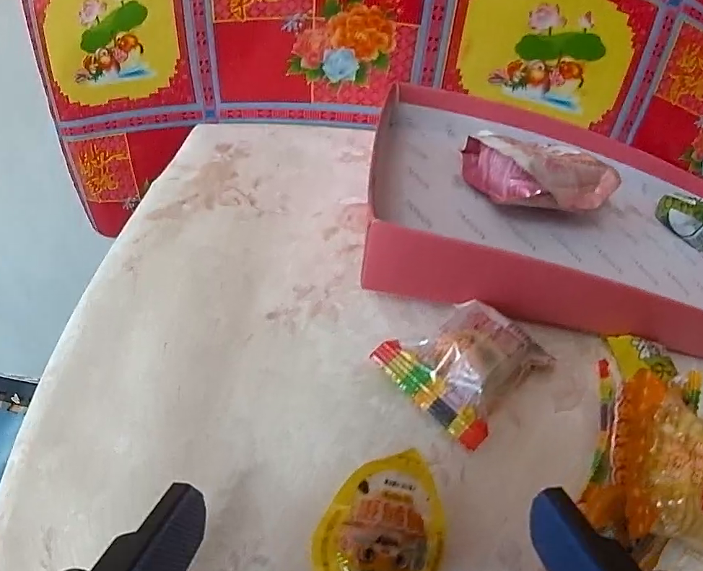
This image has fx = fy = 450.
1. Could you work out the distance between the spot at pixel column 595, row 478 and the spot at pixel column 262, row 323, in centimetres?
About 13.6 cm, straight-line.
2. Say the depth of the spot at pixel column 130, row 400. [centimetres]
Roughly 14.2 cm.
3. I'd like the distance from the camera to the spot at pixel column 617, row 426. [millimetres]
About 114 mm.
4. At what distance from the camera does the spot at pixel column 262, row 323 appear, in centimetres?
About 17.2 cm.
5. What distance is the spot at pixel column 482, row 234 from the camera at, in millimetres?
Looks like 207 mm.
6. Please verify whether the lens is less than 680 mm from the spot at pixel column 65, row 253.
Yes
